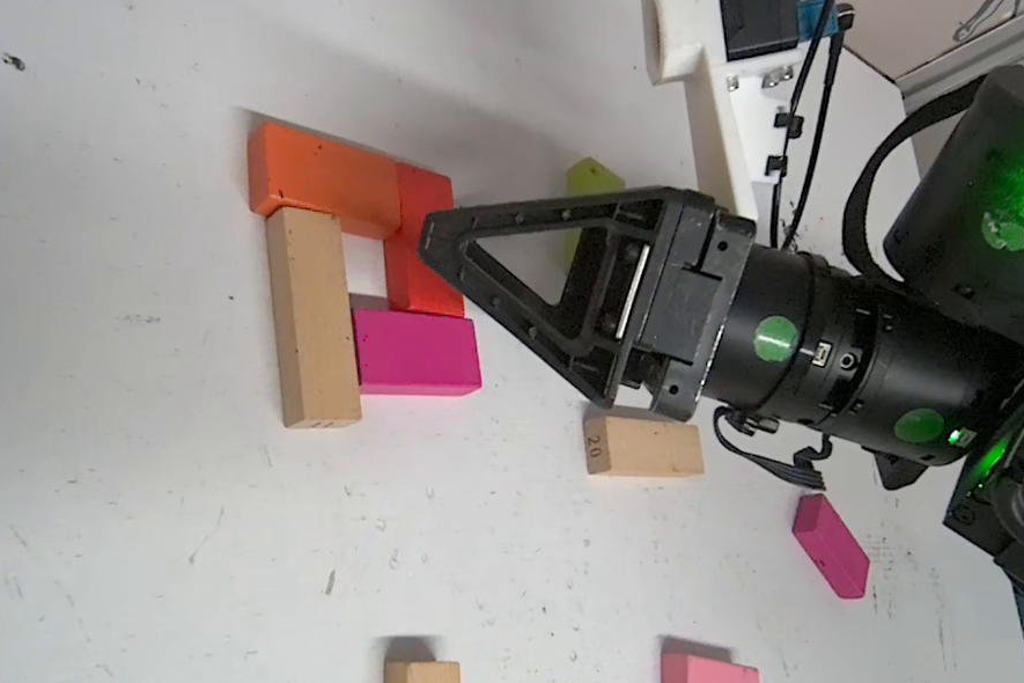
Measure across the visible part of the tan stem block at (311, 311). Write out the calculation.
Physical size ≈ 7.6 cm
Endpoints: (302, 210), (323, 426)
Size in pixels = √((323 − 302)² + (426 − 210)²) = 217 px
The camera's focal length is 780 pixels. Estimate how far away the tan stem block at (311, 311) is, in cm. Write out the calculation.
Depth = focal length × physical size ÷ size in pixels = 780 × 7.6 ÷ 217 = 27.3 cm
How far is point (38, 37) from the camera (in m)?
0.258
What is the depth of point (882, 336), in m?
0.267
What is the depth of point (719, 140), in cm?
27.5
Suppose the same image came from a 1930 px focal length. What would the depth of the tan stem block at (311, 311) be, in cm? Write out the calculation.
Depth = focal length × physical size ÷ size in pixels = 1930 × 7.6 ÷ 217 = 67.6 cm
